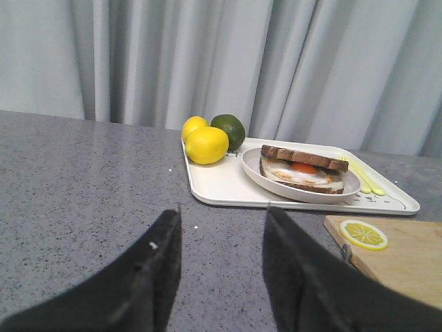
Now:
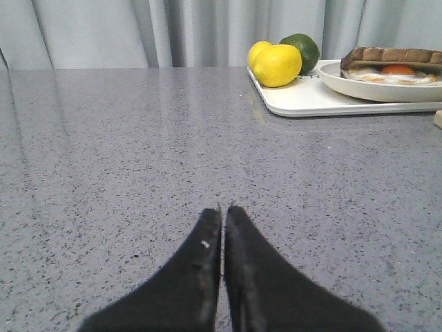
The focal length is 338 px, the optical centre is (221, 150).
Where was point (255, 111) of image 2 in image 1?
[180, 193]
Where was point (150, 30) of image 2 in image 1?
[92, 84]
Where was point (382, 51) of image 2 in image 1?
[292, 153]
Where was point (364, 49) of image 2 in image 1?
[278, 149]
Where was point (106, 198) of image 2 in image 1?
[21, 297]
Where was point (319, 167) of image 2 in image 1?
[224, 270]
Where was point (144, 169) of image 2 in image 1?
[63, 260]
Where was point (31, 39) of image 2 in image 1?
out of view
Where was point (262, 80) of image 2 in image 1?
[191, 157]
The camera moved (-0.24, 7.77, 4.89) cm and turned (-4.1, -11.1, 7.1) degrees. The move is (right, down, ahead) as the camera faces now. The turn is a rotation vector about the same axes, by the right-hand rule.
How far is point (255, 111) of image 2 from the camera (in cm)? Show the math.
Match in image 1: (180, 193)
Lens distortion: small
With the camera's turn undone = (180, 193) rotated by (4.1, 11.1, -7.1) degrees = (250, 169)
Parallax in y = 169 - 111 = 58 px
Pixels from centre = 169 - 150 = 19 px
Depth = (focal length * move down - pixels from centre * move ahead) / parallax = (338 * 7.77 - 19 * 4.89) / 58 = (2626.26 - 92.91) / 58 = 2533.35 / 58 = 43.7 cm
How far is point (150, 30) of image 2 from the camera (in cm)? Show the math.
Match in image 1: (92, 84)
Lens distortion: small
With the camera's turn undone = (92, 84) rotated by (4.1, 11.1, -7.1) degrees = (153, 75)
Parallax in y = 75 - 30 = 45 px
Pixels from centre = 75 - 150 = -75 px
Depth = (focal length * move down - pixels from centre * move ahead) / parallax = (338 * 7.77 - (-75) * 4.89) / 45 = (2626.26 - (-366.75)) / 45 = 2993.01 / 45 = 66.5 cm
